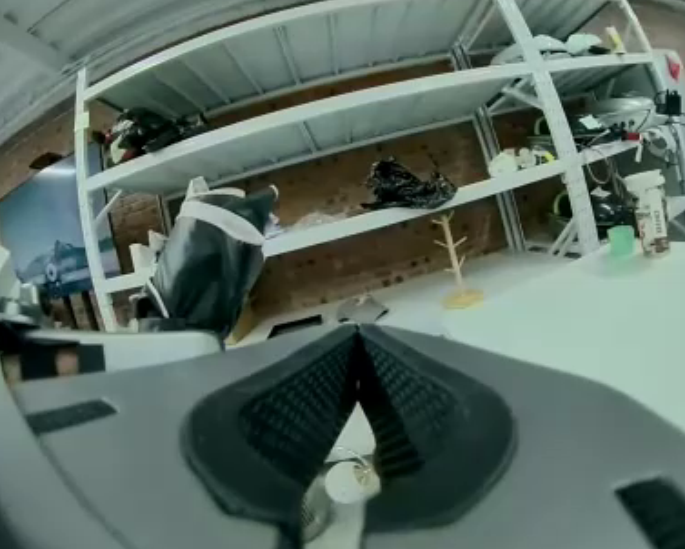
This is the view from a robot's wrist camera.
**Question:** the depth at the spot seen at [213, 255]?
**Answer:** approximately 17.7 centimeters

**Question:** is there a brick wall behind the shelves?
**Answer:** yes, there's a brick wall behind them.

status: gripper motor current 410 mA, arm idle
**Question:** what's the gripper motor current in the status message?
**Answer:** 410 mA

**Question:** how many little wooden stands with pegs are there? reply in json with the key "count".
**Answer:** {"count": 1}

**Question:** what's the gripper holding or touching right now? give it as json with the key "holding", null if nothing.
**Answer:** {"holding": null}

